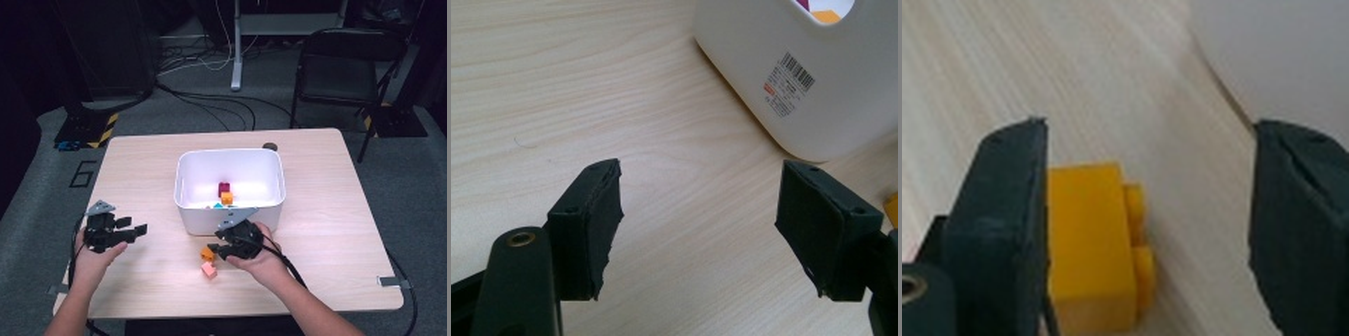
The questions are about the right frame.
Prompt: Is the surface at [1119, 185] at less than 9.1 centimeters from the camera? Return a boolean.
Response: False

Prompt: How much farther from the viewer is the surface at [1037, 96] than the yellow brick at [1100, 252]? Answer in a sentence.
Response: I'd say 5.8 centimeters.

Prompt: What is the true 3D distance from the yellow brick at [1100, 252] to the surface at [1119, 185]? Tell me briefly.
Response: roughly 1.7 centimeters

